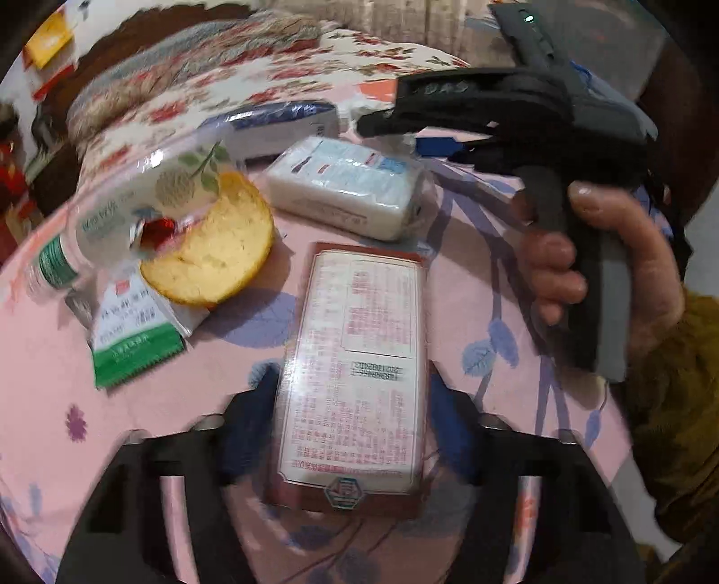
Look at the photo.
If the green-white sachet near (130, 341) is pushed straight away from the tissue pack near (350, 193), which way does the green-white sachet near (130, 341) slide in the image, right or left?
left

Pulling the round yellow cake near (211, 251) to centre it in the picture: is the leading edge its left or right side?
right

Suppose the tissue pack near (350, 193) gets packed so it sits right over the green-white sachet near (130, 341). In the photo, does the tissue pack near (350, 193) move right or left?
left

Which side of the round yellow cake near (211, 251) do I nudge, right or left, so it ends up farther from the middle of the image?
right

